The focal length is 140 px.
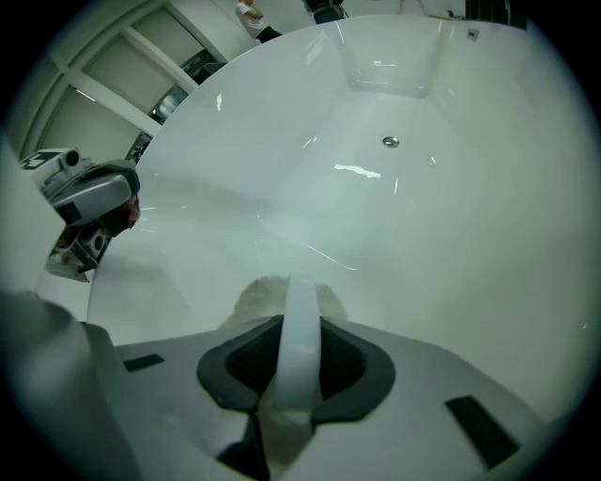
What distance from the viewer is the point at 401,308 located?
30.8cm

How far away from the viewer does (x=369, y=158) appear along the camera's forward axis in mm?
440

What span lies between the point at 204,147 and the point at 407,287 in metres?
0.71

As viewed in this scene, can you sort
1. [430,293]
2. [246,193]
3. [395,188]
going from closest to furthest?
[430,293] < [395,188] < [246,193]

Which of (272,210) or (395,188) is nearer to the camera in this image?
(395,188)

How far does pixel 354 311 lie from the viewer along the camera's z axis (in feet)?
1.16

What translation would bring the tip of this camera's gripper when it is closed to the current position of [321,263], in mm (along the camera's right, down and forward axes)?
(69, -1, 314)

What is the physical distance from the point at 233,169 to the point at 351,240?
1.497 ft

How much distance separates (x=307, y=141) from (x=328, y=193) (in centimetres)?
32.8

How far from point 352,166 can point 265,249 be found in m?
0.44

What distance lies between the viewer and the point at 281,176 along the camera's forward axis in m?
0.55

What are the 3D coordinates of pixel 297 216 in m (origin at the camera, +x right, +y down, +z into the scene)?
(-0.014, -0.105, 0.493)

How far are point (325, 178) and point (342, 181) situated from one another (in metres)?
0.07

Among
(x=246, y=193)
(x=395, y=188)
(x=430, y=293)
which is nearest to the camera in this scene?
(x=430, y=293)

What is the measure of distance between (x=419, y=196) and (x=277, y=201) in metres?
0.49

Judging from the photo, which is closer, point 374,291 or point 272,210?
point 374,291

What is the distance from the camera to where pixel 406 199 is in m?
0.36

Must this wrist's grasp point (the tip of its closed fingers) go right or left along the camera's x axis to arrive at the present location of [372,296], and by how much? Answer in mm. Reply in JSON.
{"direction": "right", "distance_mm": 198}

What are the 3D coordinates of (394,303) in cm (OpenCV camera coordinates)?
(24.6, 15.1, 31.8)

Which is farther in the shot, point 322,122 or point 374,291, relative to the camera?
point 322,122

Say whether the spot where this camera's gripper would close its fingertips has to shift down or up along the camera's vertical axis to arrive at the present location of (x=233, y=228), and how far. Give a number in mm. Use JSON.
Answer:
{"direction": "up", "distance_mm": 117}

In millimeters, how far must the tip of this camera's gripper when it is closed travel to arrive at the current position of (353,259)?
323

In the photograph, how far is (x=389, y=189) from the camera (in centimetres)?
39.0

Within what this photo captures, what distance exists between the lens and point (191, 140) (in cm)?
29.8

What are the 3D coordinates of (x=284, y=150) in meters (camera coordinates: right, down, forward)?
(-0.071, -0.398, 0.524)

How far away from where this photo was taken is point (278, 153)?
0.51 m

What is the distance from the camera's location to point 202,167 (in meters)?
0.36
